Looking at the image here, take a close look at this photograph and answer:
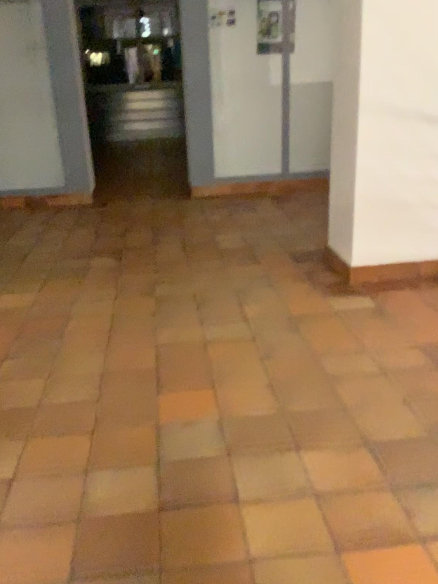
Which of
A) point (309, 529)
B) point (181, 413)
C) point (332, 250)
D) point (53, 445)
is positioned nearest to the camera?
point (309, 529)

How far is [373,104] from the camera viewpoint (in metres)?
3.56

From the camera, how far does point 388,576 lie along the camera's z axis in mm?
1686

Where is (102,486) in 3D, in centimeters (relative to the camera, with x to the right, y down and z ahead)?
(-40, 67, 210)

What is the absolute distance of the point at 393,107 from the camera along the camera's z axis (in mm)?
3564

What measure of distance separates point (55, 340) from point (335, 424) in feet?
5.28

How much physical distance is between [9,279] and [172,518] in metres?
2.81

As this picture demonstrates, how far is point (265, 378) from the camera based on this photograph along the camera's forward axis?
2.80m

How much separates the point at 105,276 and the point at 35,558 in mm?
2625

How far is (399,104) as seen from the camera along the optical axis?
3561 mm

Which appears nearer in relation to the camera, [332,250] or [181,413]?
[181,413]

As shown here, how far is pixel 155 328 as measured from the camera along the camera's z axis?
3.37 metres

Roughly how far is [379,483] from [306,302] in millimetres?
1701

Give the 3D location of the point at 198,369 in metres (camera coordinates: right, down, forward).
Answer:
(-0.10, 0.37, 2.90)

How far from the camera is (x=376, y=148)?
3.64m

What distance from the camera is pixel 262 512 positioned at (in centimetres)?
195

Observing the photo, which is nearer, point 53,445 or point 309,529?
point 309,529

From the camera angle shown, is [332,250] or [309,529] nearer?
[309,529]

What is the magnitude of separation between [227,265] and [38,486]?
8.35ft

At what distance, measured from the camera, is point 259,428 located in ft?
7.92

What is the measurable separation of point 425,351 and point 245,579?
1669 mm

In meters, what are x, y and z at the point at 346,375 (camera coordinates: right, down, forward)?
(0.58, 0.38, 2.80)

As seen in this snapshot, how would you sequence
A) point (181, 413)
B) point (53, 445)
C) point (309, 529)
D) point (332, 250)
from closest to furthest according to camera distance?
1. point (309, 529)
2. point (53, 445)
3. point (181, 413)
4. point (332, 250)
